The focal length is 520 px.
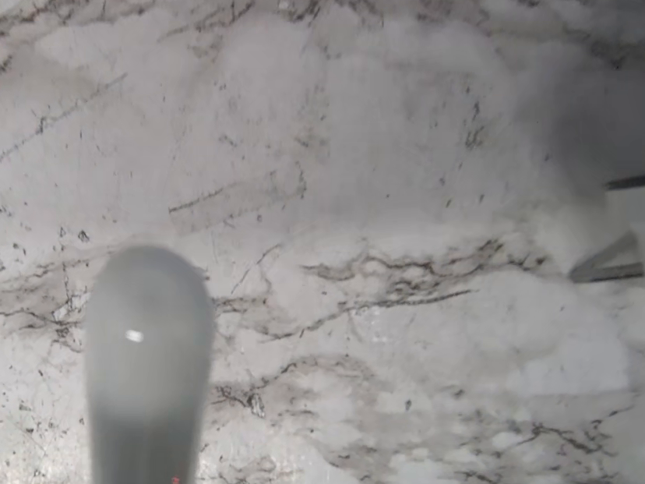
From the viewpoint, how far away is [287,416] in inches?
9.08

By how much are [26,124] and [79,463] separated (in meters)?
0.139

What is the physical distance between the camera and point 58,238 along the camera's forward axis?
199 mm

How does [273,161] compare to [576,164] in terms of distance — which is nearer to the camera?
[273,161]

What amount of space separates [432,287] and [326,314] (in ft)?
0.149

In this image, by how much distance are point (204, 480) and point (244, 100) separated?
0.153 metres

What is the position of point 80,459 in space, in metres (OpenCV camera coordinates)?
(-0.102, 0.088, 0.205)

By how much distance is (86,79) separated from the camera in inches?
7.90

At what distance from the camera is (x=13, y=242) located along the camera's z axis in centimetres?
19.4

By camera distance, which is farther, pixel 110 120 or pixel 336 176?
pixel 336 176

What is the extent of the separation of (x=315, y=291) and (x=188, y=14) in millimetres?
121

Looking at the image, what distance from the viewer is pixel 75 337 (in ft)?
0.667

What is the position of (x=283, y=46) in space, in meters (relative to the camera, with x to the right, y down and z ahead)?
(-0.018, -0.076, 0.224)

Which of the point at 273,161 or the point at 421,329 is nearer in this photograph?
the point at 273,161

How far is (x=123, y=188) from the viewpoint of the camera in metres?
0.207

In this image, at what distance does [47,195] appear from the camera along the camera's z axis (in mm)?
197

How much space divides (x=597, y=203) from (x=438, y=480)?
0.126 metres

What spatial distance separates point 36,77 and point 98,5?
38mm

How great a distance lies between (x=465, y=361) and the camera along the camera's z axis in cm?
25.1

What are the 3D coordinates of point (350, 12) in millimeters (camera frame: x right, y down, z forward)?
(8, -89, 232)

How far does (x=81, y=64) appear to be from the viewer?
0.655ft
